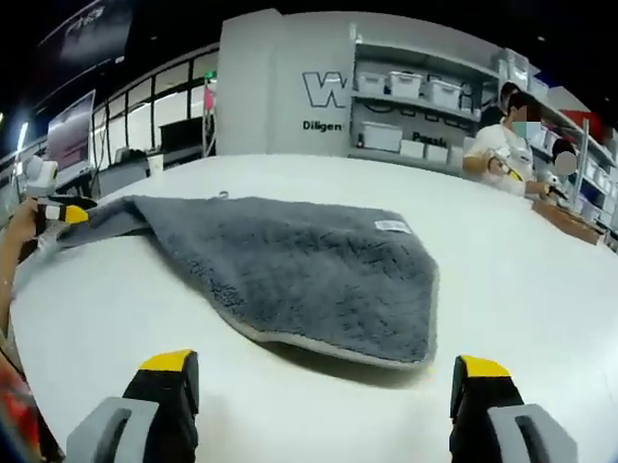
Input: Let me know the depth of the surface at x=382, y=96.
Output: I'd estimate 173.6 cm.
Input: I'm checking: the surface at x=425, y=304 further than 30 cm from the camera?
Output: no
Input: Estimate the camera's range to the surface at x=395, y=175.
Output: 75.1 cm, roughly.
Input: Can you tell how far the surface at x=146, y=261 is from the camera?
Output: About 23.9 cm.
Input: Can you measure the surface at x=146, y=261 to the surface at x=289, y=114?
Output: About 272.4 cm.
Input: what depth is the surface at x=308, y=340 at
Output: About 13.2 cm from the camera.
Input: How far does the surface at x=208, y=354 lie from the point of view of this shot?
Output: It's about 13.6 cm away.
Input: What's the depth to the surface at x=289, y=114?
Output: Estimated at 253.8 cm.
